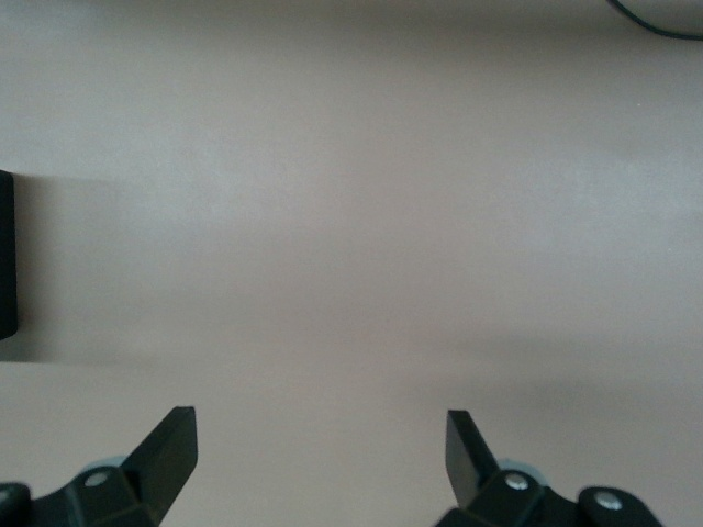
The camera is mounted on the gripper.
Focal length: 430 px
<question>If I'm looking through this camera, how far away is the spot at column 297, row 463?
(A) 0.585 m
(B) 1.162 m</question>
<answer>A</answer>
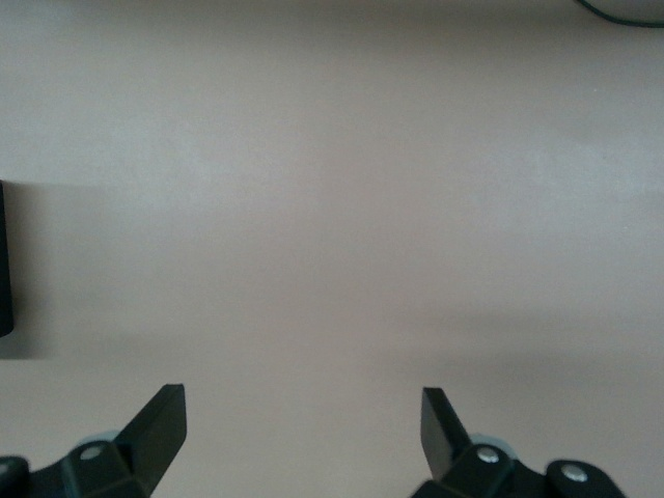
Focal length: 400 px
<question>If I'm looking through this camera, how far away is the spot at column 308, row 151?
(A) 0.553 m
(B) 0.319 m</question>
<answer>A</answer>
